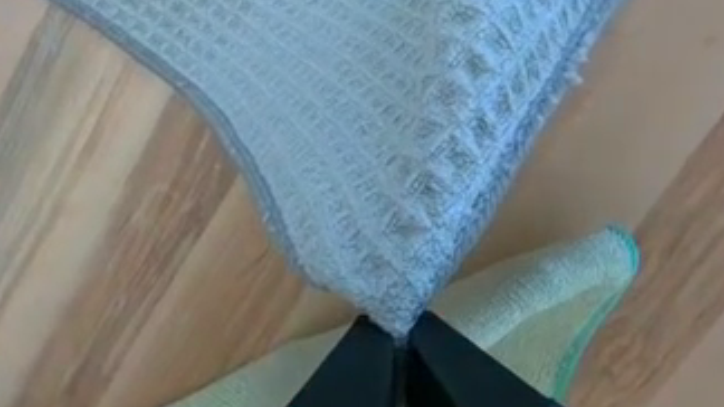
Query: hey which is further back, the surface at (497,392) or the surface at (10,354)
Options: the surface at (10,354) | the surface at (497,392)
Result: the surface at (10,354)
Query: Let me know the depth of the surface at (669,222).
Options: 0.558 m | 0.385 m | 0.810 m | 0.265 m
Result: 0.265 m
Query: From the surface at (669,222), how far is the surface at (497,392)?
Options: 0.110 m | 0.211 m
Result: 0.211 m
Query: What depth would a depth sensor at the camera report for the surface at (110,95)?
Options: 0.934 m | 0.606 m | 0.255 m | 0.393 m
Result: 0.255 m
